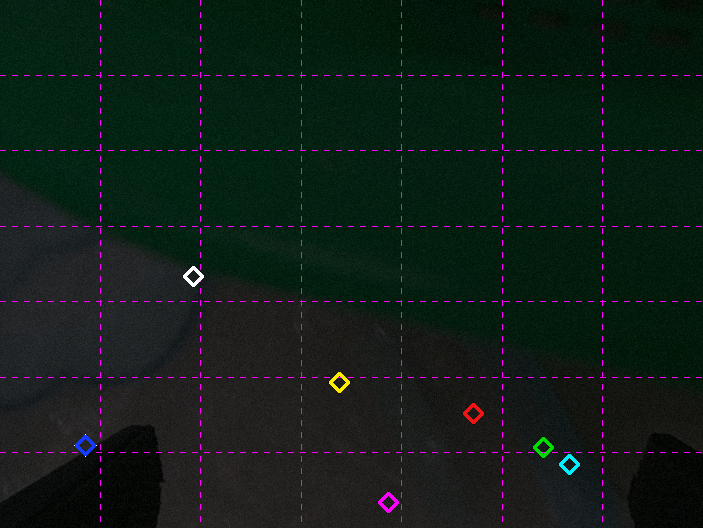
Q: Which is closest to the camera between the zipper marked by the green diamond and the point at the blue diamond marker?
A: zipper marked by the green diamond
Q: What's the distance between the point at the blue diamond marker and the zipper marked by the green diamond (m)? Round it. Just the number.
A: 0.11
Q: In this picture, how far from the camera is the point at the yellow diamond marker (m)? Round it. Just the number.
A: 0.14
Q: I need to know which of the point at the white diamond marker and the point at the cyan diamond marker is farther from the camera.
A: point at the white diamond marker
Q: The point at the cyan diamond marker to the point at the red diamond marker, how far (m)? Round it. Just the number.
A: 0.02
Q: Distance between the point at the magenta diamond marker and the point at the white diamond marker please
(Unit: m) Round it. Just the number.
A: 0.07
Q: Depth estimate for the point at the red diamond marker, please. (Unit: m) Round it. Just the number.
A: 0.13
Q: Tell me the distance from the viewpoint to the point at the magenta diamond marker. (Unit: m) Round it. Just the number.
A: 0.14
